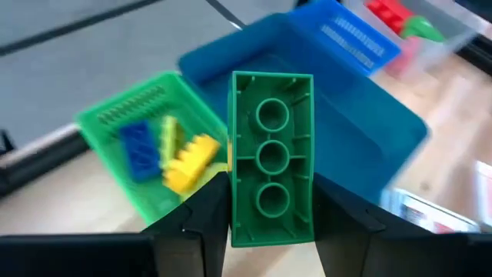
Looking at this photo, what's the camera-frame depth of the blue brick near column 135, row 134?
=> About 0.27 m
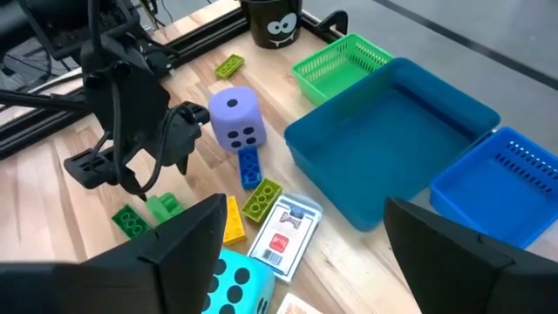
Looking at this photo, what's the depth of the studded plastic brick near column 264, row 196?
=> About 0.42 m
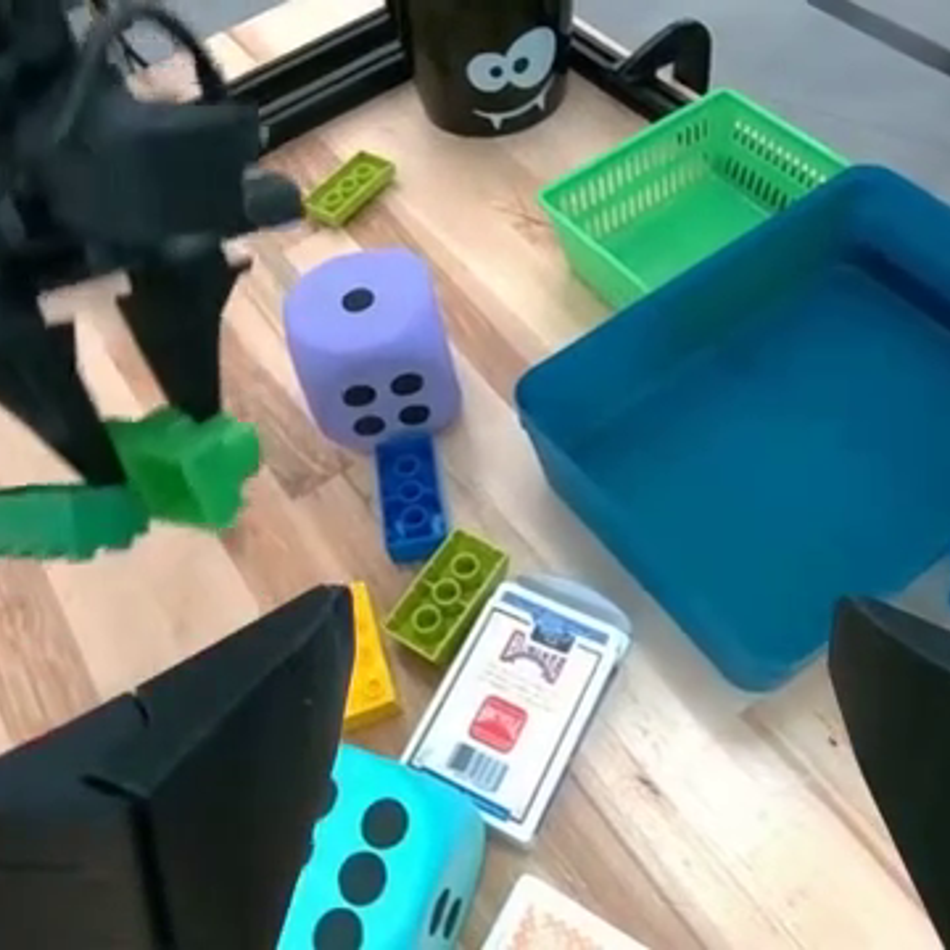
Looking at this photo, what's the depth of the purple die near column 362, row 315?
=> About 0.43 m
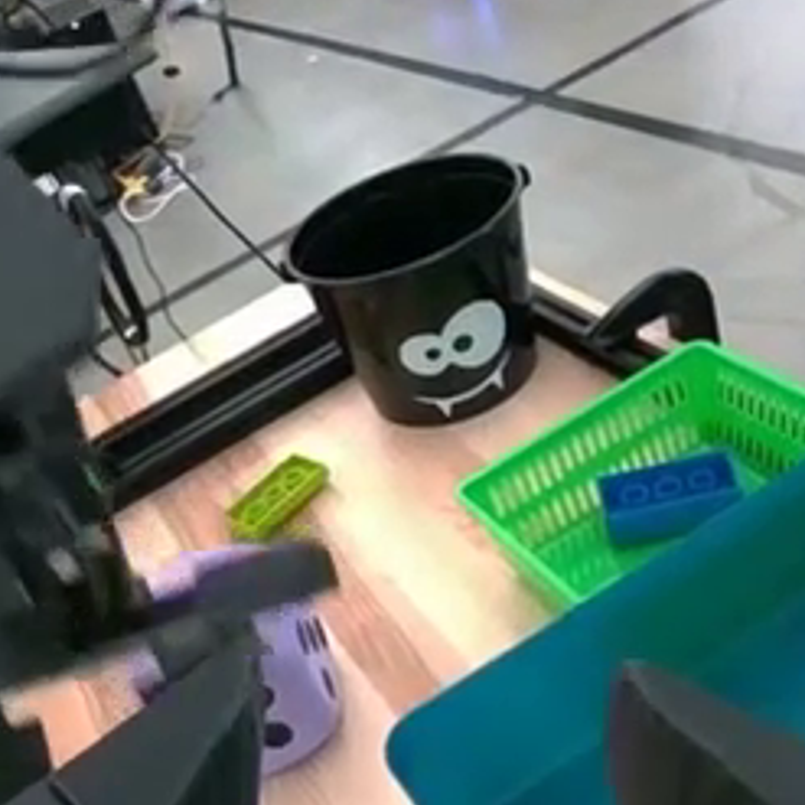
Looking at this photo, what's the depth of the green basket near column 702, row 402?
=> About 0.53 m
